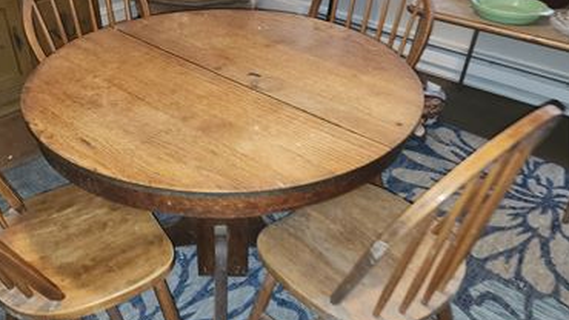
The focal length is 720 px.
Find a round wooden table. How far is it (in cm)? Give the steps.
Location: (222, 120)
Opposite edges: (28, 123), (419, 117)
Size in pixels = sqrt((419 - 28)^2 + (123 - 117)^2) = 391 px
Real size ≈ 96.9 cm
Depth = focal length * real size / size in pixels = 720 * 96.9 / 391 = 178.4 cm
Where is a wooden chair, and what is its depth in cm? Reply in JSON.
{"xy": [388, 259], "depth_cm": 173.9}
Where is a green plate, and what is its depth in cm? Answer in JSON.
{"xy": [509, 8], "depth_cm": 244.1}
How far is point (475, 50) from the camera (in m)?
3.29
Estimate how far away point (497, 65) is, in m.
3.25
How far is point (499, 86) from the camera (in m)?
3.29
